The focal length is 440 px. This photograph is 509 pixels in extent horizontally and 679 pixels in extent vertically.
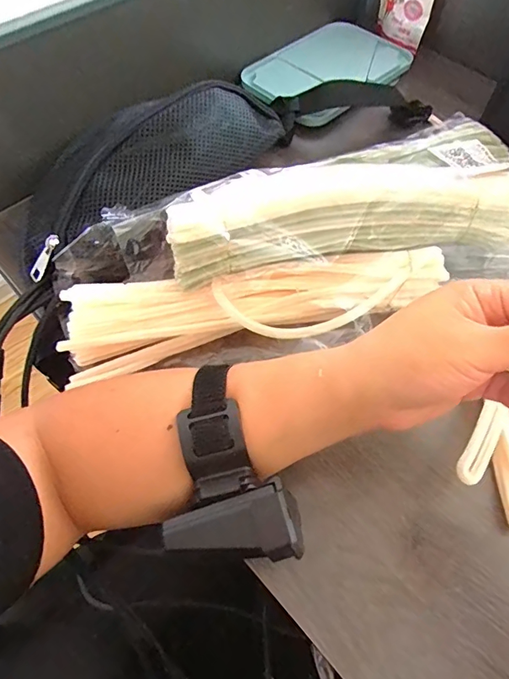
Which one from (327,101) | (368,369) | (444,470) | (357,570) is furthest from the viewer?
(327,101)

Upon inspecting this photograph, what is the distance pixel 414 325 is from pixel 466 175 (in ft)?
0.617

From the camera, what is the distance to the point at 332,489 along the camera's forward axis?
30.8 cm

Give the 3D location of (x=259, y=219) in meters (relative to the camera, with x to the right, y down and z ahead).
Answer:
(0.003, -0.084, 0.309)

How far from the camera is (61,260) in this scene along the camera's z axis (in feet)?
1.052

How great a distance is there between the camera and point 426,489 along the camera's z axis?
1.020 ft

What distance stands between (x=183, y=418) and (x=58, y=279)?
0.163m

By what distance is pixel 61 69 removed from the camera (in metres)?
0.410

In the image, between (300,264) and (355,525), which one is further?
(300,264)

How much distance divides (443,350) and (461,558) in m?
0.159

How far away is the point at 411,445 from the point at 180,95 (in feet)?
1.123

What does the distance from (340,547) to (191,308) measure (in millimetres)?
200

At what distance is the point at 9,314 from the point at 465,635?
0.382 meters

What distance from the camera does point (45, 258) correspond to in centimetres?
35.6

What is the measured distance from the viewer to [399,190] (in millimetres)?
331

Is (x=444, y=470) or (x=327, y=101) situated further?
(x=327, y=101)

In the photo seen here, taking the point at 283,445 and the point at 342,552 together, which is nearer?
the point at 283,445

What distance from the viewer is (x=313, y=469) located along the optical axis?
0.313m

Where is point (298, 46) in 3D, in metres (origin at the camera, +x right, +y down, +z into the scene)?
(0.057, -0.382, 0.573)

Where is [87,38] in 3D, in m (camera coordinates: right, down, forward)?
(-0.152, -0.274, 0.401)

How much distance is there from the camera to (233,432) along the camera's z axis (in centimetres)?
24.5

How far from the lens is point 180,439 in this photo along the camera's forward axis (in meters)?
0.248

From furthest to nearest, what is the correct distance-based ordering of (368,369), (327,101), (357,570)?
(327,101), (357,570), (368,369)
